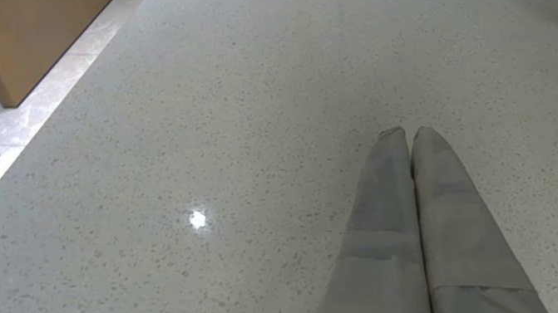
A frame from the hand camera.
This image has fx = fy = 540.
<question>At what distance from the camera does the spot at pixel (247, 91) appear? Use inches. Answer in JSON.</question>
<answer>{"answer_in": 20.9}</answer>
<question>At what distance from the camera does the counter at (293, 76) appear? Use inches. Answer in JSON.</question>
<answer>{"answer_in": 21.2}</answer>
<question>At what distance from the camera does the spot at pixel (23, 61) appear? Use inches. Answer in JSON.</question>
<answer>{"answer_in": 74.2}</answer>
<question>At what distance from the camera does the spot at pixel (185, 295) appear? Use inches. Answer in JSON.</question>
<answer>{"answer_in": 14.4}</answer>
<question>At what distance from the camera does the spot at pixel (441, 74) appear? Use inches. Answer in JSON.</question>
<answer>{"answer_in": 20.4}</answer>
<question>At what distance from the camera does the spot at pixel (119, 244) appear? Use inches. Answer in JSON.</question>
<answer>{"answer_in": 16.0}</answer>
